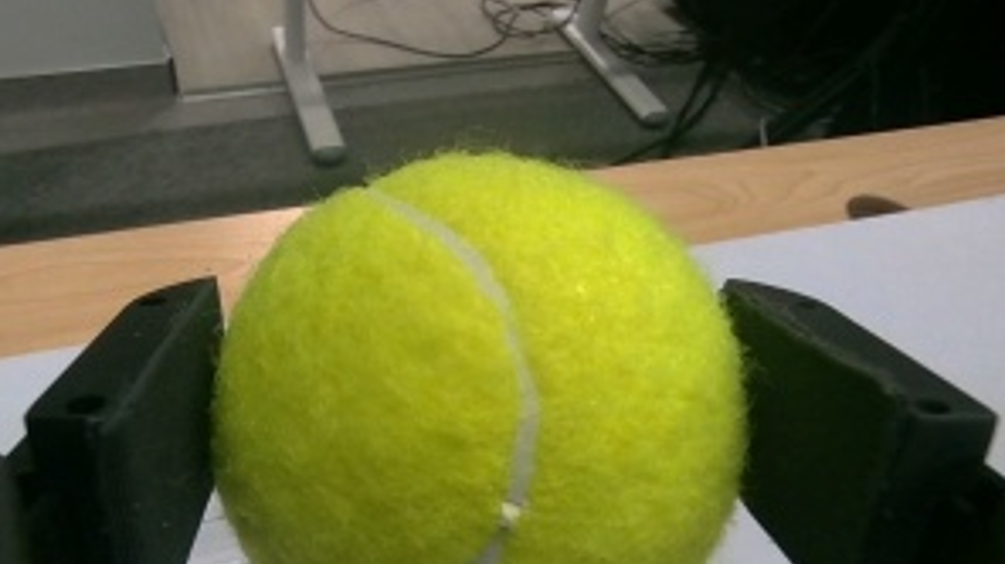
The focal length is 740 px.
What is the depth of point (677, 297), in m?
0.088
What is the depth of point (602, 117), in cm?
173.8
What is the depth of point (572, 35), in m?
1.874
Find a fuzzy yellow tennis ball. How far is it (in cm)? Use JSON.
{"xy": [477, 439], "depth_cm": 7.8}
